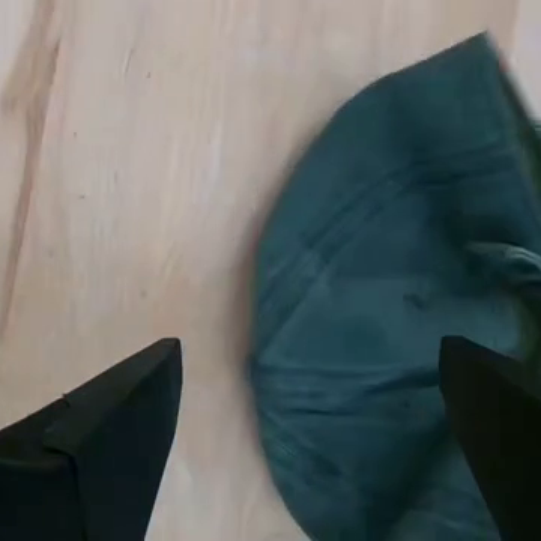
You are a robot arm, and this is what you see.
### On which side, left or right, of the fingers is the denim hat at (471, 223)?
Right, as far as I can tell.

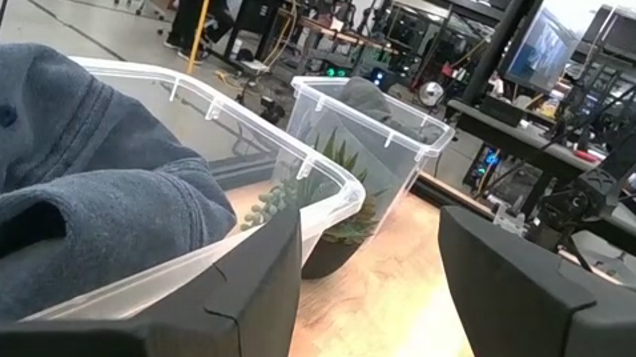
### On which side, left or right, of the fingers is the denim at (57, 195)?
Left, as far as I can tell.

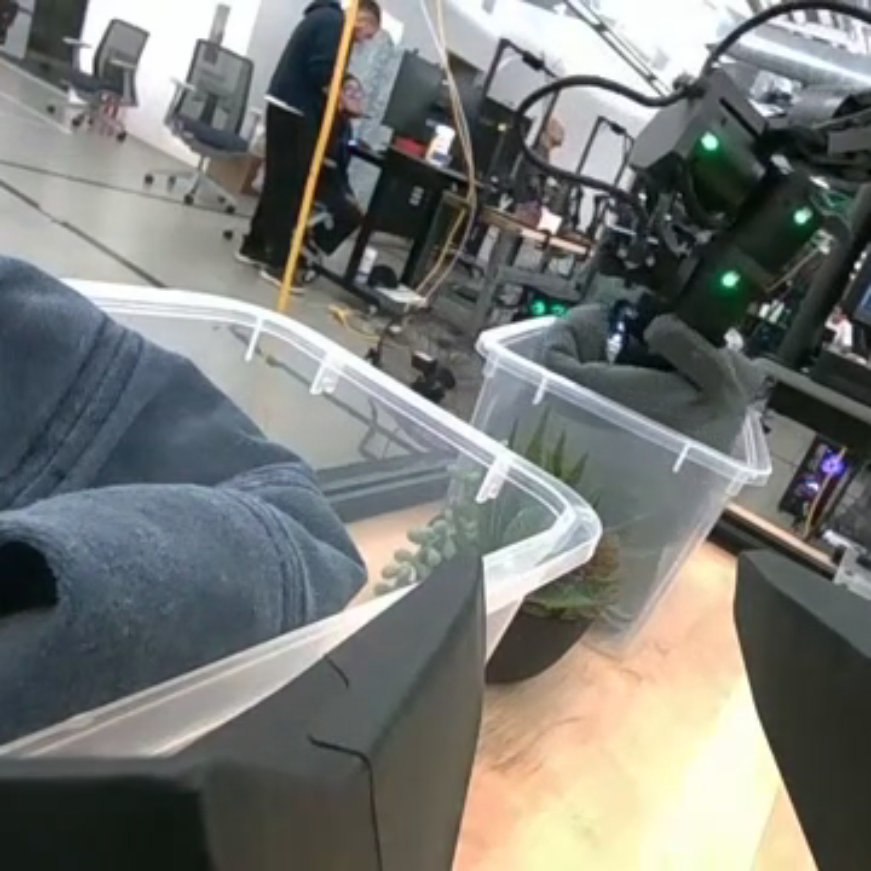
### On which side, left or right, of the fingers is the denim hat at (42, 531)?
Left, as far as I can tell.

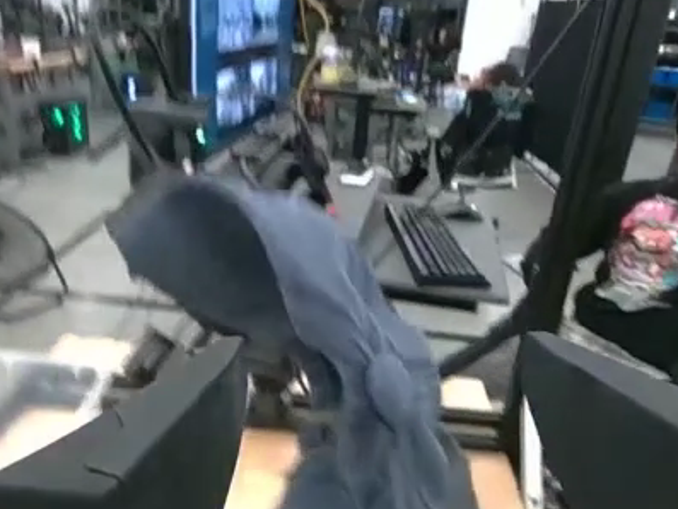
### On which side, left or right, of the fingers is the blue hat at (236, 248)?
Left, as far as I can tell.

